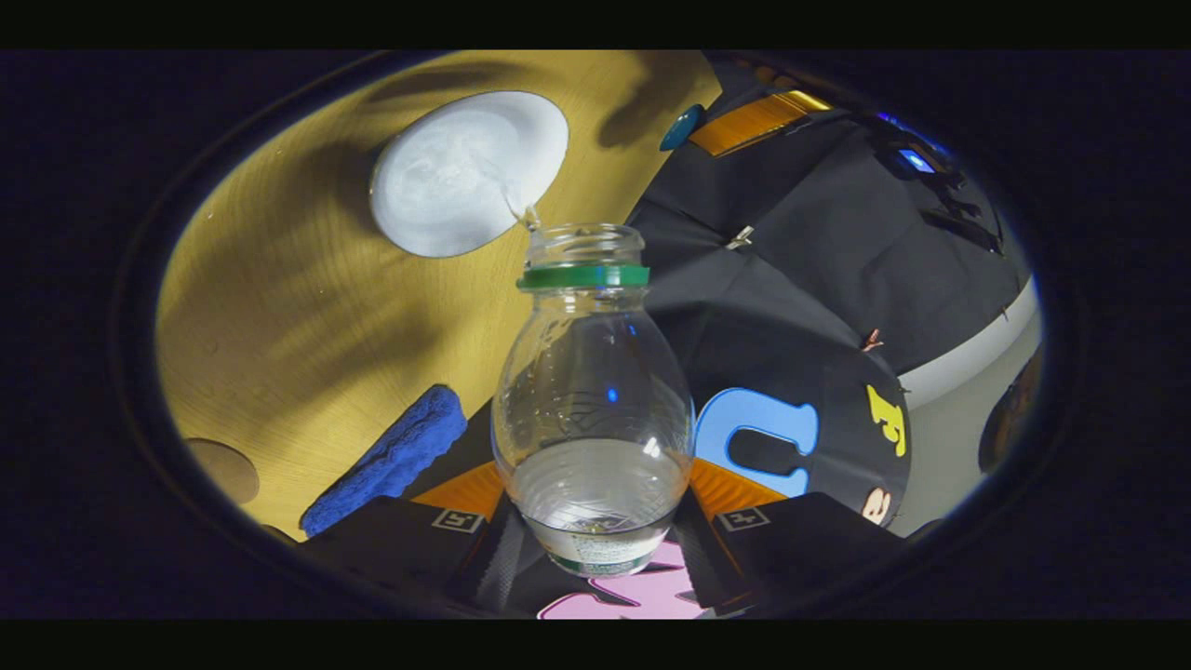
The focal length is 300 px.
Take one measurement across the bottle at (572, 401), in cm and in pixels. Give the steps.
Actual size ≈ 6.1 cm
Endpoints: (493, 401), (690, 401)
Size in pixels = 690 − 493 = 197 px
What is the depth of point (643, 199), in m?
0.765
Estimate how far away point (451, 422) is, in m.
0.399
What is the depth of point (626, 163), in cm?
46.9
